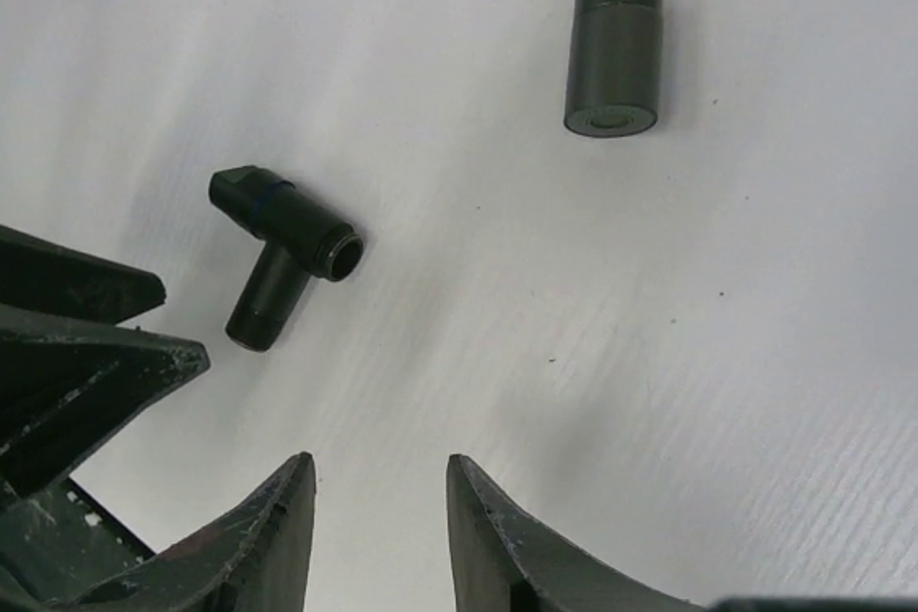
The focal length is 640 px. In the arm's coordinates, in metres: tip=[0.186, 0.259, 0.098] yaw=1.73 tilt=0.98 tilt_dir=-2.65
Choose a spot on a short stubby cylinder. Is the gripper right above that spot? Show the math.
Short stubby cylinder: pixel (612, 57)
Going straight down, the gripper lands at: (491, 446)
Offset right in the image ≈ 0.045 m
Offset up in the image ≈ 0.116 m
Image right, in the arm's axes = (cos(yaw), sin(yaw)) = (cos(1.73), sin(1.73)) = (-0.159, 0.987)
Image up, in the arm's axes = (-sin(yaw), cos(yaw)) = (-0.987, -0.159)
Move = offset right · image right + offset up · image up = 0.045 · (-0.159, 0.987) + 0.116 · (-0.987, -0.159) = (-0.122, 0.026) m
Goal = tip + move = (0.186, 0.259) + (-0.122, 0.026) = (0.064, 0.285) m
Length of the move = √((-0.122)² + 0.026²) = 0.125 m
Lined up (within 0.02 m)? 0.125 ≥ 0.02, so no
